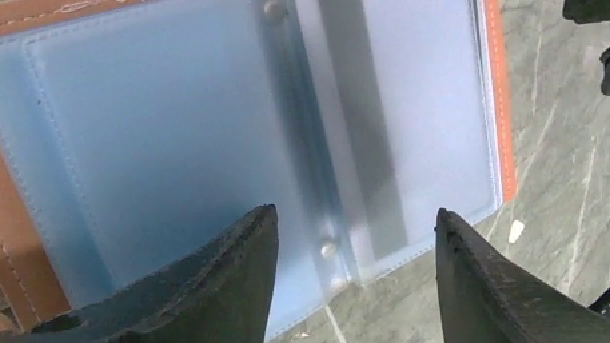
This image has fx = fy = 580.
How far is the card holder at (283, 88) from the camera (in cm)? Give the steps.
Actual span ≈ 13.3 cm
Opposite edges: (30, 213), (493, 100)
Span in pixels = √((493 - 30)² + (213 - 100)²) = 477 px
Distance from the camera = focal length × actual span / span in pixels = 580 × 13.3 / 477 = 16.2 cm
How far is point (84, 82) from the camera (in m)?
0.118
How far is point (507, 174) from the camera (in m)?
0.214
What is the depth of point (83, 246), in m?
0.125
